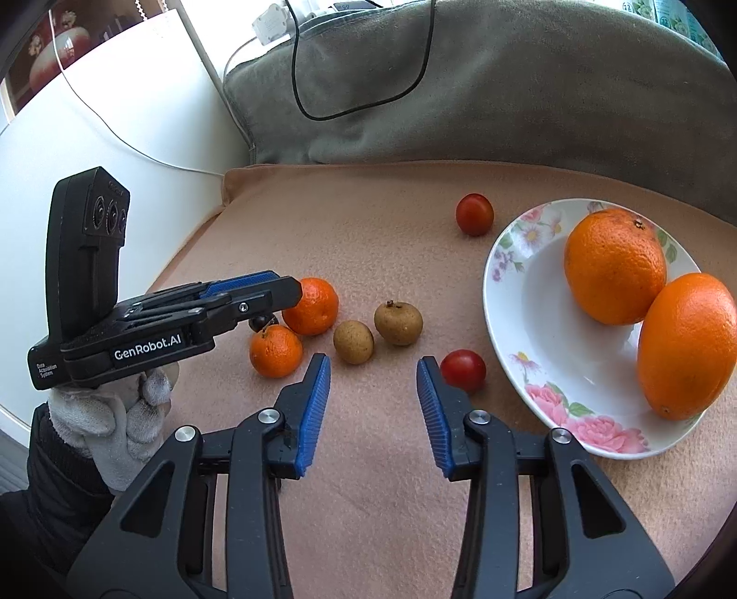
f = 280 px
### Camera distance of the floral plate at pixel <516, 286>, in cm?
roughly 15.3 centimeters

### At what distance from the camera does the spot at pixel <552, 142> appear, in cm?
roughly 18.8 centimeters

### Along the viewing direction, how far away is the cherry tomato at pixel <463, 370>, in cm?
roughly 13.4 centimeters

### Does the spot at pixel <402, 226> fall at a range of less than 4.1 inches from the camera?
nope

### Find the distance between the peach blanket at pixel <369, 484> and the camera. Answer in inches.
roughly 4.9 inches

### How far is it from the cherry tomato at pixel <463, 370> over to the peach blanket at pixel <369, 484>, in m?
roughly 0.079 meters

